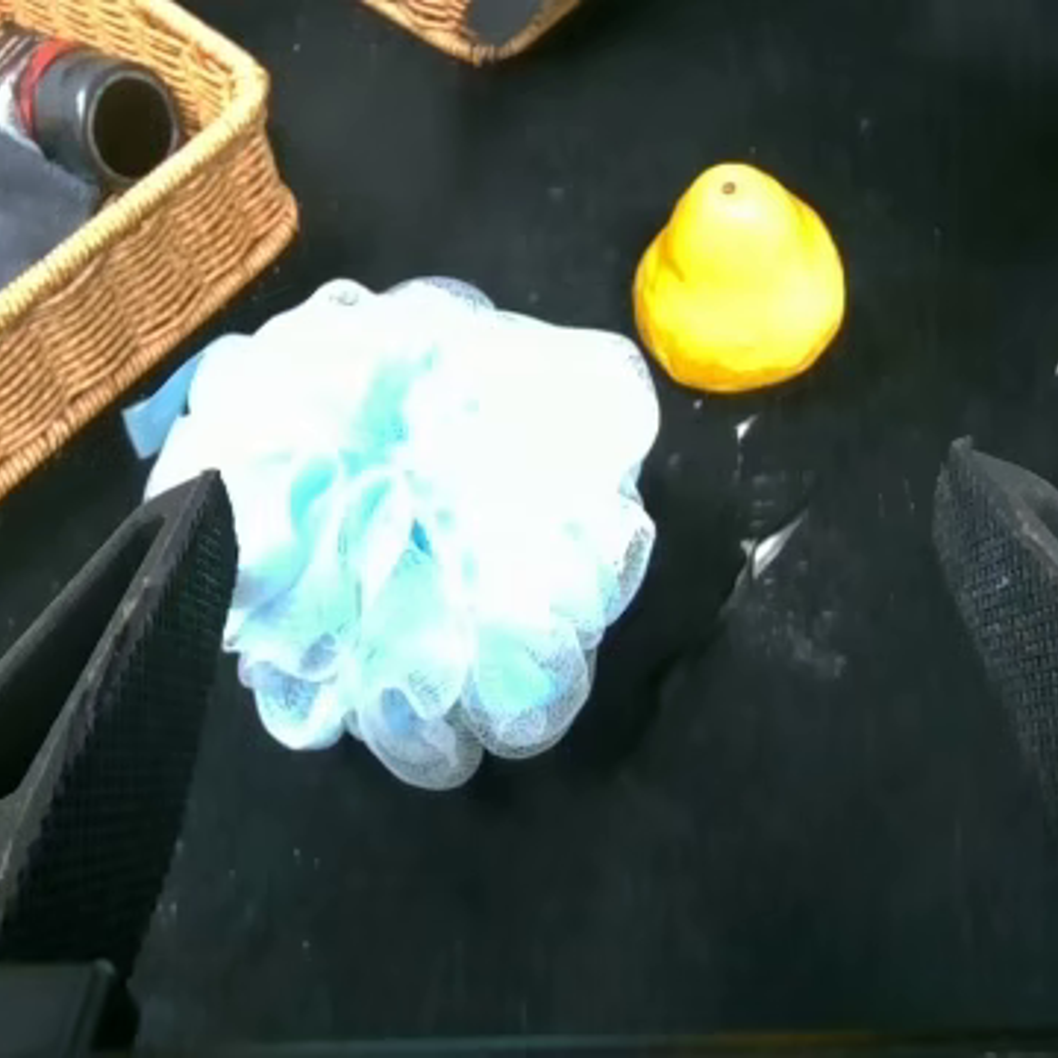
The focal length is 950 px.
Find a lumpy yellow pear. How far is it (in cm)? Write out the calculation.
Position in the image: (739, 295)
Edge pixels: (671, 376), (807, 206)
Size in the image = √((807 - 671)² + (376 - 206)²) = 218 px
Actual size ≈ 7.0 cm
Distance = focal length × actual size / size in the image = 950 × 7.0 / 218 = 30.5 cm
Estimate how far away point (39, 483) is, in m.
0.340
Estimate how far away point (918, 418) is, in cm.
34.4
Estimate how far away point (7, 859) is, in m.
0.068
